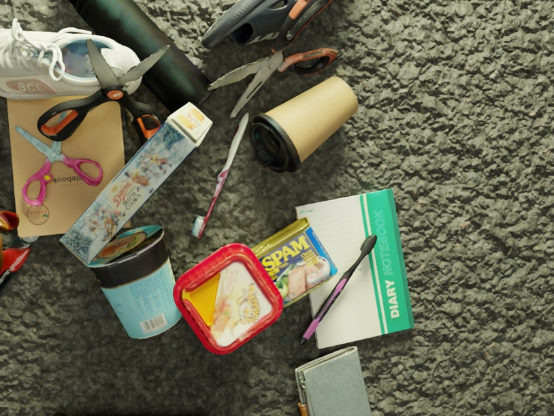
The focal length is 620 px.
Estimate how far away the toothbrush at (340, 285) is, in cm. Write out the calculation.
Edges: (375, 234), (302, 344)
True size across the line of sight ≈ 18.8 cm
Size in pixels = √((375 − 302)² + (344 − 234)²) = 132 px
Depth = focal length × true size / size in pixels = 620 × 18.8 / 132 = 88.3 cm
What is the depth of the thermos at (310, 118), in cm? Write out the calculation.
Edges: (255, 154), (357, 100)
True size across the line of sight ≈ 15.7 cm
Size in pixels = √((357 − 255)² + (154 − 100)²) = 115 px
Depth = focal length × true size / size in pixels = 620 × 15.7 / 115 = 84.6 cm
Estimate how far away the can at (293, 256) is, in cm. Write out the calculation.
Edges: (276, 232), (310, 291)
True size across the line of sight ≈ 9.3 cm
Size in pixels = √((310 − 276)² + (291 − 232)²) = 68 px
Depth = focal length × true size / size in pixels = 620 × 9.3 / 68 = 84.8 cm
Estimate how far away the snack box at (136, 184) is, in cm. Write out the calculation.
Edges: (201, 111), (71, 252)
True size across the line of sight ≈ 22.5 cm
Size in pixels = √((201 − 71)² + (252 − 111)²) = 192 px
Depth = focal length × true size / size in pixels = 620 × 22.5 / 192 = 72.7 cm
